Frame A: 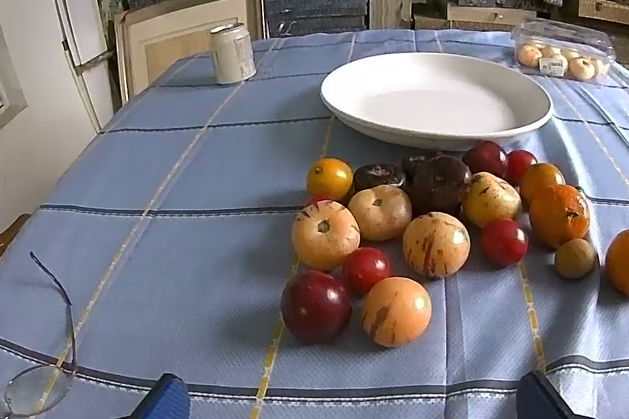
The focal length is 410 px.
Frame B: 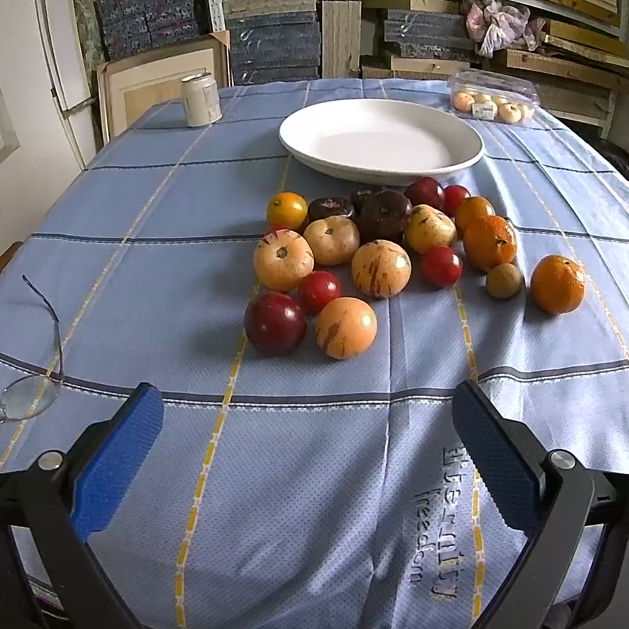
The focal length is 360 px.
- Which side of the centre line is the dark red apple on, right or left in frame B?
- right
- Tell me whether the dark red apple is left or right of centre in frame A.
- right
